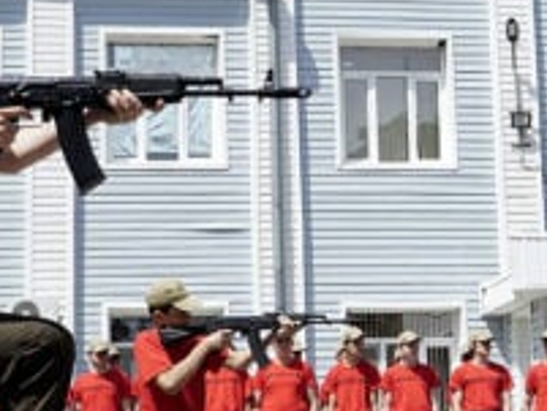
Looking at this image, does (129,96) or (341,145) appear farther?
(341,145)

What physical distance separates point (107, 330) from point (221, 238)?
1742 mm

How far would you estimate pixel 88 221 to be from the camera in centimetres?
2043

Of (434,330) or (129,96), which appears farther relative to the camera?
(434,330)

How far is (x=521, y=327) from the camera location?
20639 mm

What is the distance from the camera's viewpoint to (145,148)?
20.8 meters

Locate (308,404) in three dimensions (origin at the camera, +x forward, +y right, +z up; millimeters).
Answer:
(16611, 348, -1931)

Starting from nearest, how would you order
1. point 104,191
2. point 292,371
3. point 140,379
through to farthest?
1. point 140,379
2. point 292,371
3. point 104,191

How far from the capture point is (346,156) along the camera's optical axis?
21.1 metres

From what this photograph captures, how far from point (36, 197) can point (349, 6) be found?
180 inches

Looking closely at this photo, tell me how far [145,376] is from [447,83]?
1162cm

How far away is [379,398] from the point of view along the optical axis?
17134 mm

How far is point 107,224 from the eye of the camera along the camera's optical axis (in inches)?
804

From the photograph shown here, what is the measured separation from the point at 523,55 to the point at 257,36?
3374mm

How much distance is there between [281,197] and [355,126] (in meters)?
1.41

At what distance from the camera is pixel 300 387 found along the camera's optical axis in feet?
54.1

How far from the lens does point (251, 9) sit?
21126mm

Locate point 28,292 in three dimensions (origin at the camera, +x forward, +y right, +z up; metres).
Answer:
(20.28, -2.88, -1.02)

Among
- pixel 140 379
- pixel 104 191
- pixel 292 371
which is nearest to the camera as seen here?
pixel 140 379

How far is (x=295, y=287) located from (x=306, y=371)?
3.99 m

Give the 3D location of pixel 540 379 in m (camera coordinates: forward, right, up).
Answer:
(16.75, 2.64, -1.72)

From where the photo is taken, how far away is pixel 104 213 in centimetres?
2045

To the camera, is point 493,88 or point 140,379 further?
point 493,88
